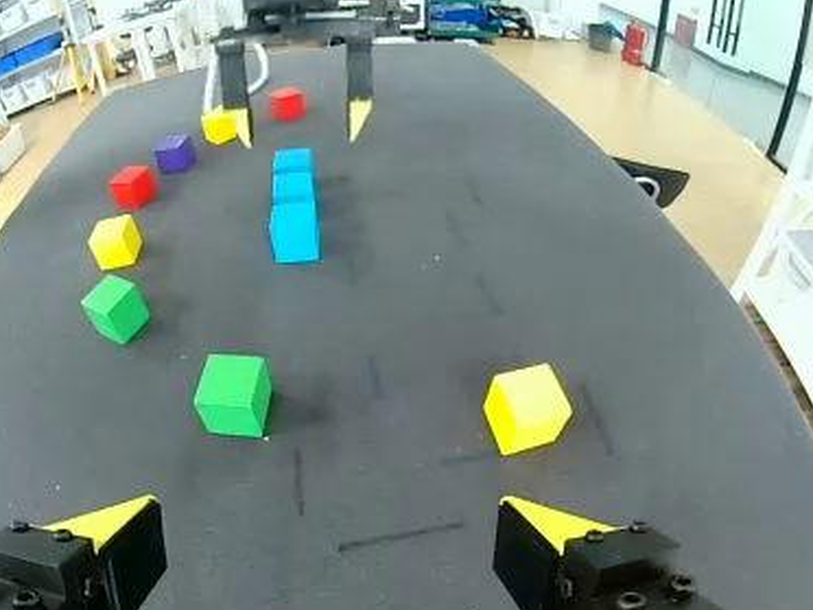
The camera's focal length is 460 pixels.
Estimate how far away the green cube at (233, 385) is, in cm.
23.3
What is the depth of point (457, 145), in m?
0.423
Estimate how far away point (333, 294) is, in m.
0.296
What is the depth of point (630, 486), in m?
0.196
